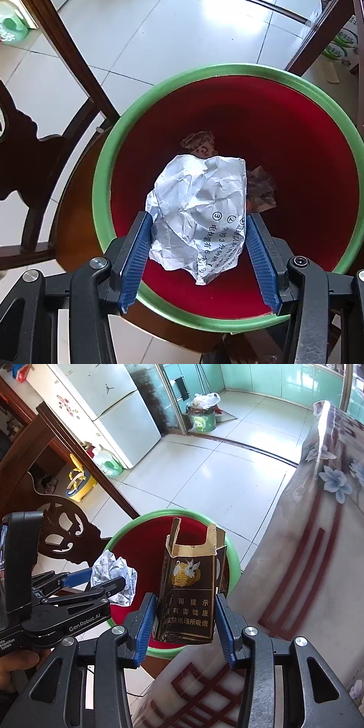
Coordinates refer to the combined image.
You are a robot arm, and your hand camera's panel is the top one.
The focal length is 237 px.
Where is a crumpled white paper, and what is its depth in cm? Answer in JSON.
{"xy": [201, 205], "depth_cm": 10.2}
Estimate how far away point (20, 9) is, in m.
0.790
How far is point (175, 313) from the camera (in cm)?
15.3
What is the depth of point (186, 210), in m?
0.103
